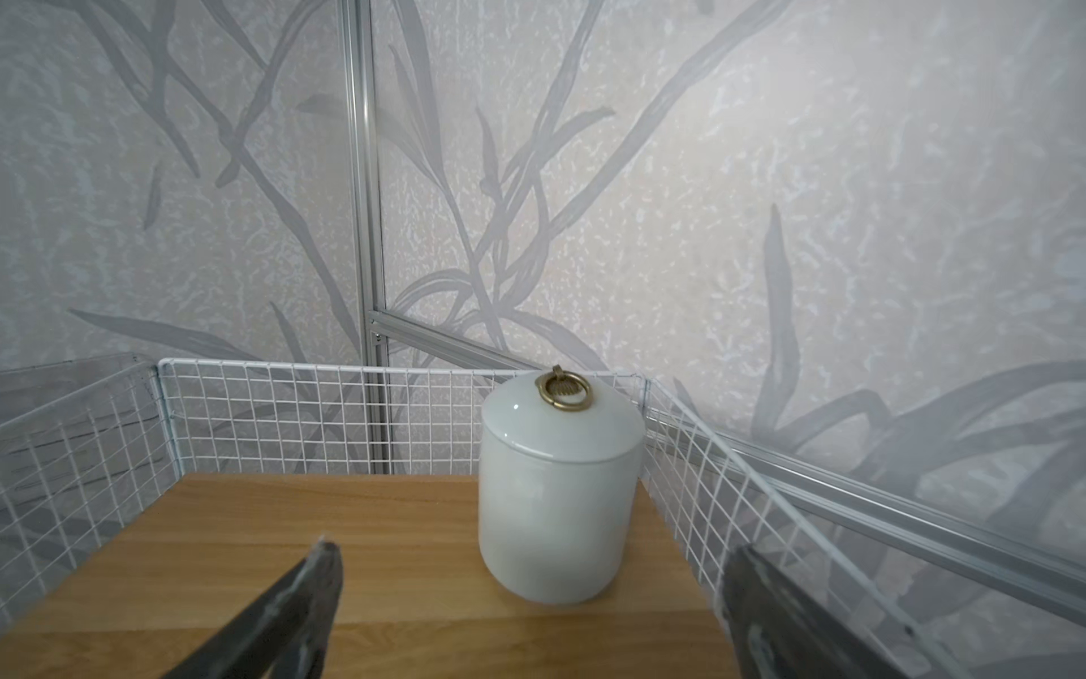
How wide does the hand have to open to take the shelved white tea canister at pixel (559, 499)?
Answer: 6.8 cm, roughly.
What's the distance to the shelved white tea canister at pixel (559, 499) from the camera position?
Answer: The shelved white tea canister at pixel (559, 499) sits about 14.8 cm away.
